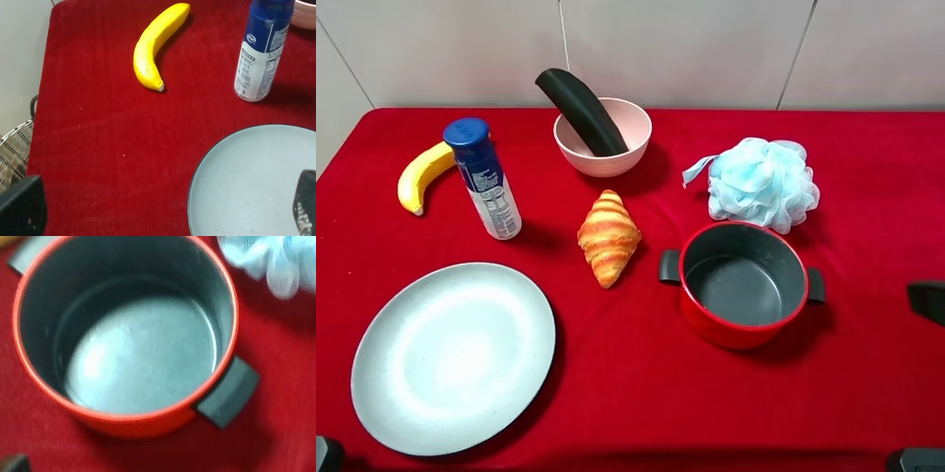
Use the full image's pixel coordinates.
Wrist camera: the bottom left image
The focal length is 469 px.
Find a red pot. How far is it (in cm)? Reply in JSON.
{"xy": [127, 324], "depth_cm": 37.3}
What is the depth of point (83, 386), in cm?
35.4
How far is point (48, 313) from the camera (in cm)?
34.7
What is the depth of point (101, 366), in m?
0.361
